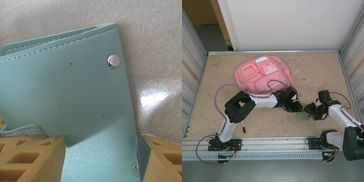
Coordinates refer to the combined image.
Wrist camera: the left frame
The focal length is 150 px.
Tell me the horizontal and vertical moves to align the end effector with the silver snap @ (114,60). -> Right 0.5 cm / up 5.3 cm.
